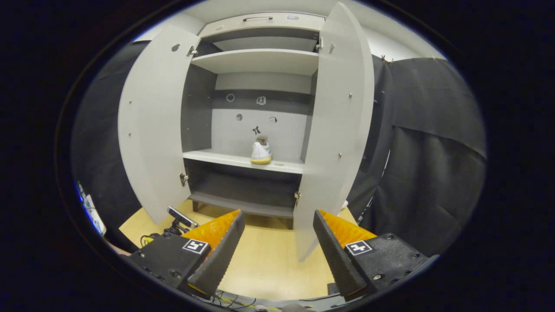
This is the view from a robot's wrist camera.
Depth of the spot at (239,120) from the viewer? 65.3 cm
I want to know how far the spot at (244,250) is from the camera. 40.4 cm
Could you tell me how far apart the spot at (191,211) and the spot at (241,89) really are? 74.2 cm
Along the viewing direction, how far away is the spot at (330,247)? 8.5 cm
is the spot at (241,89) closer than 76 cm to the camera yes
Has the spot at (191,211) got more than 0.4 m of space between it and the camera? yes
